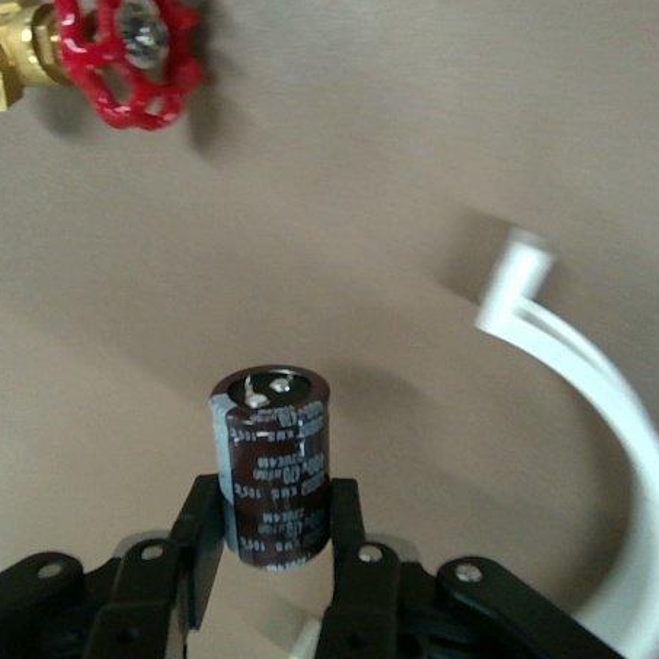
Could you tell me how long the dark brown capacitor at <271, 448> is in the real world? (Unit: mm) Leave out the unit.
51
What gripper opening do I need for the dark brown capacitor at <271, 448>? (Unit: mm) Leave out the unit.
28
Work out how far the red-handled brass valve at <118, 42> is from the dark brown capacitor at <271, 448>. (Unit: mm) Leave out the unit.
105
